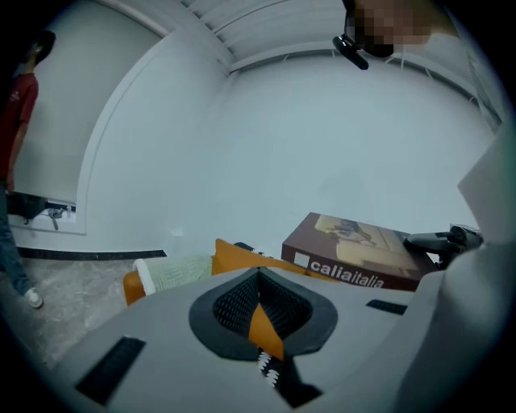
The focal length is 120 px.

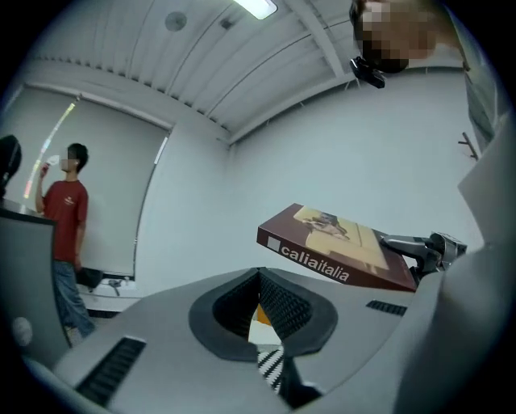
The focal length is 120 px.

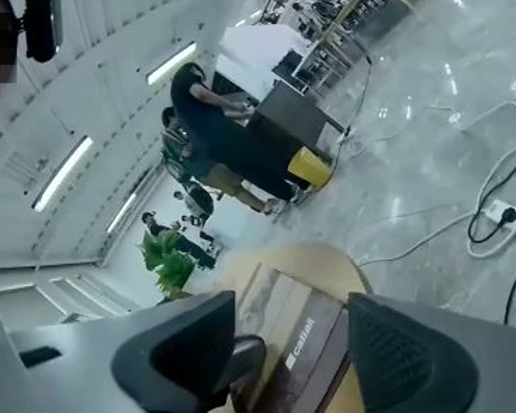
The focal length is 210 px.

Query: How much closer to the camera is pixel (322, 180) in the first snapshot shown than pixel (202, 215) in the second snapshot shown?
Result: 99.8 cm
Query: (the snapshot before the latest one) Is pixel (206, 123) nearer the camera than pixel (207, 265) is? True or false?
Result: false
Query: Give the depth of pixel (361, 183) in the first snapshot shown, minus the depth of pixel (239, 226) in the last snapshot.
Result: -304.5 cm
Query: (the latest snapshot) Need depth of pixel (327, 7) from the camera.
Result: about 206.4 cm
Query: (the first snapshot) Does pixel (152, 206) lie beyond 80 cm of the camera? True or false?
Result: true
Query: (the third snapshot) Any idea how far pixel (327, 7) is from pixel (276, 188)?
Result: about 259.5 cm
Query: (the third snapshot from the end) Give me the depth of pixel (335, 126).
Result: about 66.0 cm
